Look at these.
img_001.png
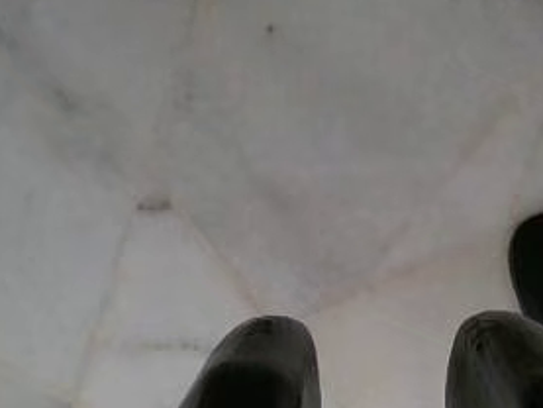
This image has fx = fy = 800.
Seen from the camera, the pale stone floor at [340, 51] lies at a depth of 0.686 m.
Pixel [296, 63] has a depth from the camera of 0.697 m.
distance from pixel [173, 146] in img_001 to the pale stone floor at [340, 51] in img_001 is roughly 0.170 m
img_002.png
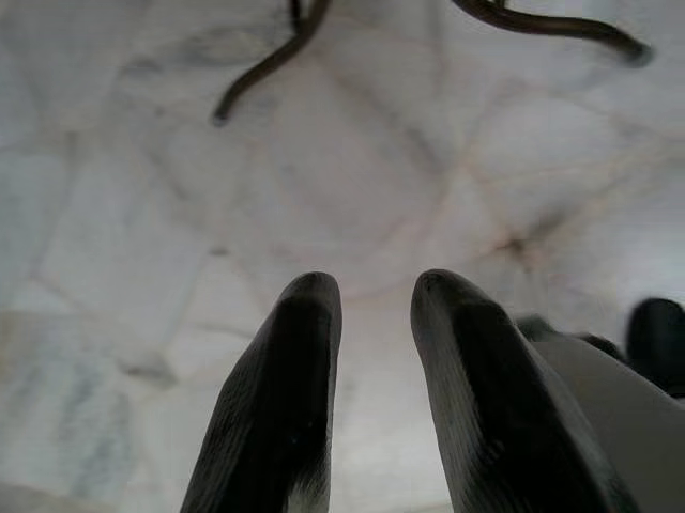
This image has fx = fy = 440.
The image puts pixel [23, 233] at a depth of 0.879 m.
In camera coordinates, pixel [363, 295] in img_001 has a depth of 0.671 m.
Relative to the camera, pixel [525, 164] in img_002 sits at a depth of 0.622 m.
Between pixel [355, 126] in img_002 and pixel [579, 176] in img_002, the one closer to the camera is pixel [579, 176] in img_002.
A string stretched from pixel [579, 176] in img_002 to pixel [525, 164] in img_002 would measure 0.074 m.
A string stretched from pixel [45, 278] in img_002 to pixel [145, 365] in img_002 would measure 0.285 m.
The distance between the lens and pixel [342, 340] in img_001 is 0.676 m.
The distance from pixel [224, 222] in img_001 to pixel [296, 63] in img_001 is 0.151 m.
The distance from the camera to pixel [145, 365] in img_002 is 0.801 m.
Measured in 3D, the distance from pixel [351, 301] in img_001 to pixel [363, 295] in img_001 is 0.012 m.
